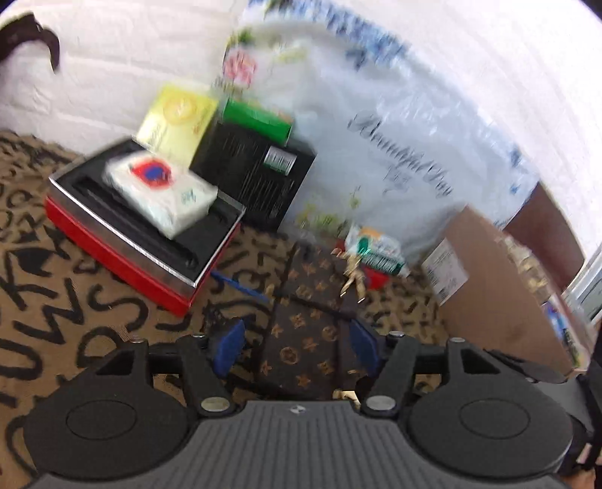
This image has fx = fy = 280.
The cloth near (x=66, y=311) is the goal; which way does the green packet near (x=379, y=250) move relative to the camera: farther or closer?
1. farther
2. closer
2. closer
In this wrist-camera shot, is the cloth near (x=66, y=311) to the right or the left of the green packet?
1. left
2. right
1. left
